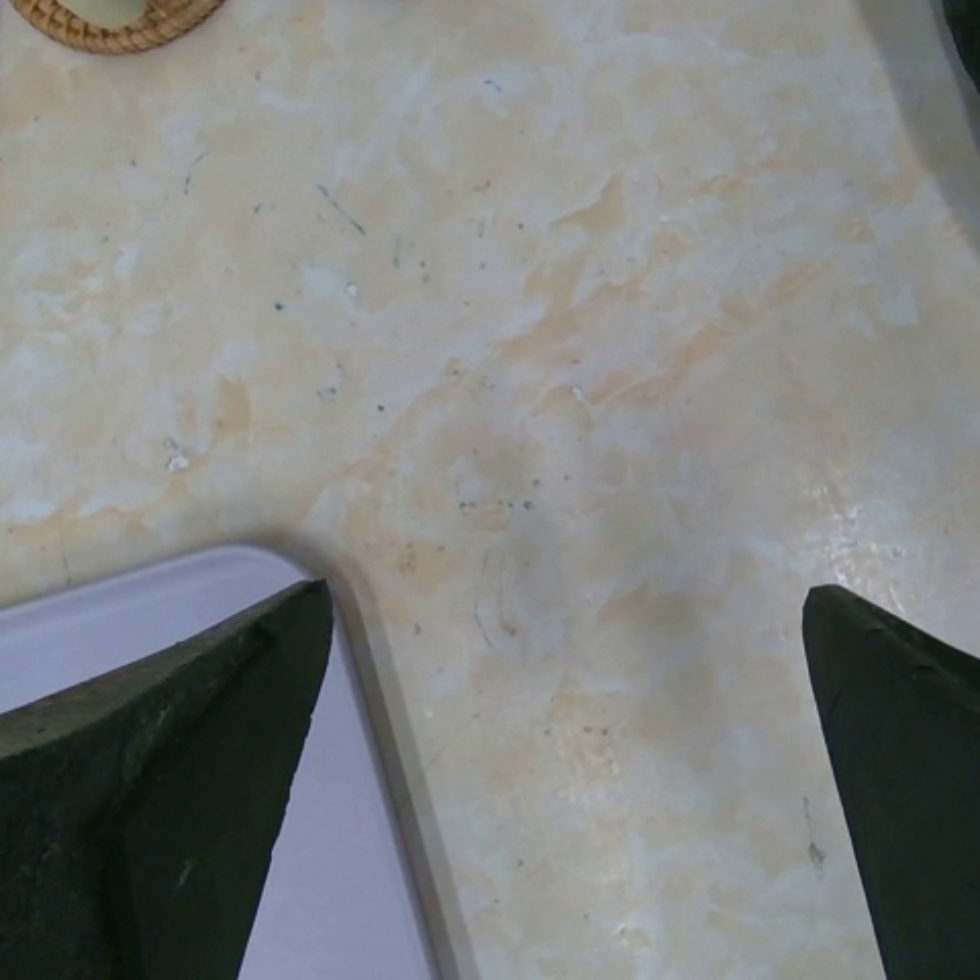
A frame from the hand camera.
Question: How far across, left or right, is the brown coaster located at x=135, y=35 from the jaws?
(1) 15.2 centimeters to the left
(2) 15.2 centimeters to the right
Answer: 1

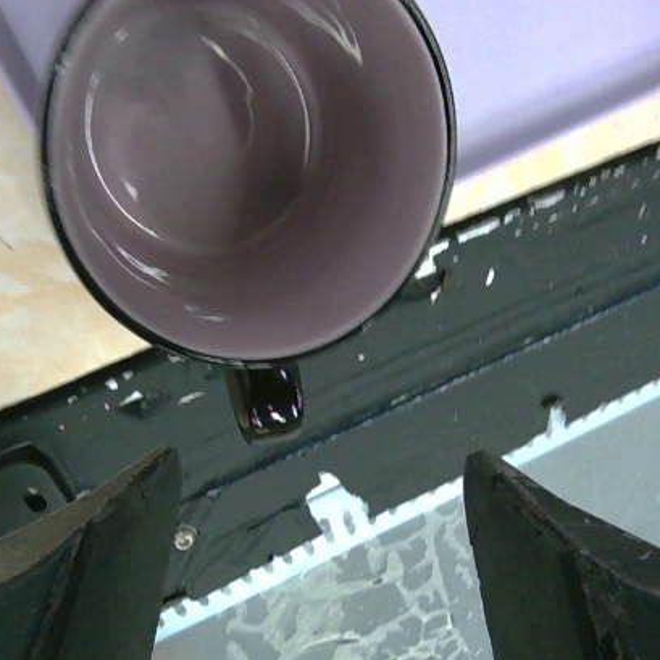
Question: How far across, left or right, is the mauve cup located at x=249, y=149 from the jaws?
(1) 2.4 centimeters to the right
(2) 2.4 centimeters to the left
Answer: 2

